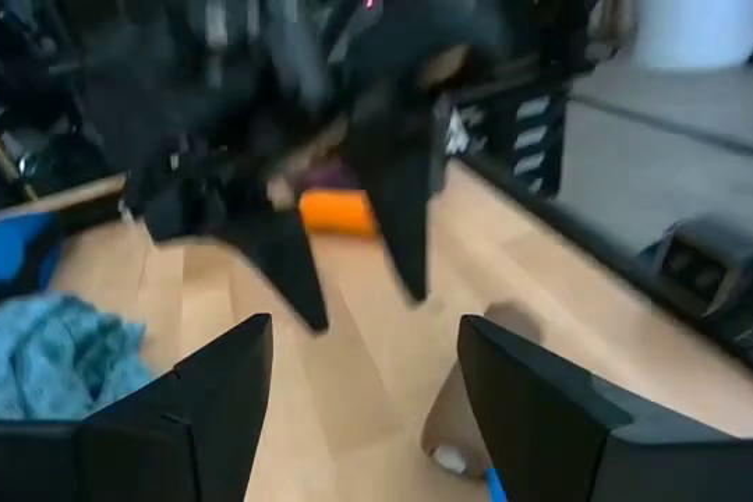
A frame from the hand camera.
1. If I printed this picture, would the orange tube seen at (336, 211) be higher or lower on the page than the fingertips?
In the picture, the orange tube seen at (336, 211) appears higher than the fingertips.
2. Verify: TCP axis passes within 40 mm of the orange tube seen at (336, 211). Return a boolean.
false
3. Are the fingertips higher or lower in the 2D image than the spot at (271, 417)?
In the 2D image, the fingertips appear higher than the spot at (271, 417).
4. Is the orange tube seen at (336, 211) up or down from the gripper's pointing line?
Shift down.
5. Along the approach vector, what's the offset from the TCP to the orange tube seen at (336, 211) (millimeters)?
386 mm or so.
